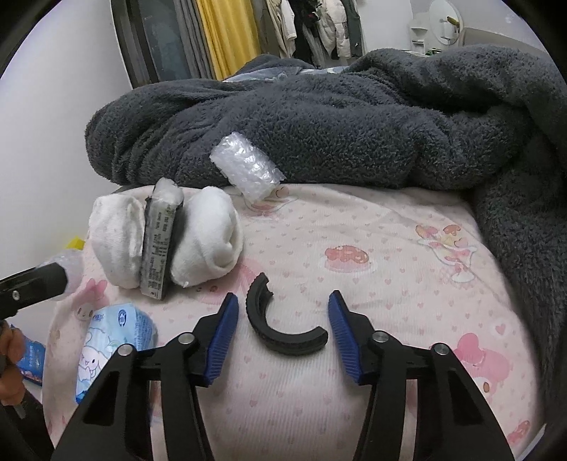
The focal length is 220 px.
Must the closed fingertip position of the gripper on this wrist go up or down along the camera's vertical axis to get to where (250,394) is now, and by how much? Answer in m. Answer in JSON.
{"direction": "down", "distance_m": 0.037}

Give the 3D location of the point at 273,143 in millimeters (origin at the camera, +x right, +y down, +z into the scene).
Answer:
(-8, -83, 176)

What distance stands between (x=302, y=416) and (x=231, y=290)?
85mm

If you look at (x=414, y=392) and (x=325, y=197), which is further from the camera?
(x=325, y=197)

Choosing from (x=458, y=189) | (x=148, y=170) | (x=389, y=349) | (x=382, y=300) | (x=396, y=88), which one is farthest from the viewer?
(x=148, y=170)

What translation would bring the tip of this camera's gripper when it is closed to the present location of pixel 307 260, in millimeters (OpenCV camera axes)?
(15, -23, 10)

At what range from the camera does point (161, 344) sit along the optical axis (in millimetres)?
106

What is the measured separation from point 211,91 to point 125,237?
282 millimetres

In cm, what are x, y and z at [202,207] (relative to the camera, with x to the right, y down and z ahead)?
(-4.6, -1.8, 11.9)

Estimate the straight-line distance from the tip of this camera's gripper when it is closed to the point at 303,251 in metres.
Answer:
0.035

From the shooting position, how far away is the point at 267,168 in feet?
0.565

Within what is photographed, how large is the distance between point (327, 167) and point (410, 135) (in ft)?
0.257

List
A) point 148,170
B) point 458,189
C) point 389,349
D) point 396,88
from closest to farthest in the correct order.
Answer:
point 389,349 < point 458,189 < point 396,88 < point 148,170

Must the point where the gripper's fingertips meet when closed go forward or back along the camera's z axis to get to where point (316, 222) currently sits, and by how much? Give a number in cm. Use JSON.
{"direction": "forward", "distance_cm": 3.7}

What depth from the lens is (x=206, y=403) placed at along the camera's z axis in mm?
80

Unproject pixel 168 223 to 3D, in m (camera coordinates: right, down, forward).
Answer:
(-0.062, -0.008, 0.107)

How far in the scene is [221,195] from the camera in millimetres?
132

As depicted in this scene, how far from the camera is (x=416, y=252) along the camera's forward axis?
5.00 inches

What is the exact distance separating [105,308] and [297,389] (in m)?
0.125

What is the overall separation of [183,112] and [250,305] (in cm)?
27.6

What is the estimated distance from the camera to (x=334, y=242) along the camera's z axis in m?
0.148

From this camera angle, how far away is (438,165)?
0.139 metres

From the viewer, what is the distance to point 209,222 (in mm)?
116

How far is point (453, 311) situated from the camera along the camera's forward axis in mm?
93

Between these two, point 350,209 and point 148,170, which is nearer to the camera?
point 350,209

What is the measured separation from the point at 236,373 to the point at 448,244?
0.527ft

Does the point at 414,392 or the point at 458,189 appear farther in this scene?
the point at 458,189
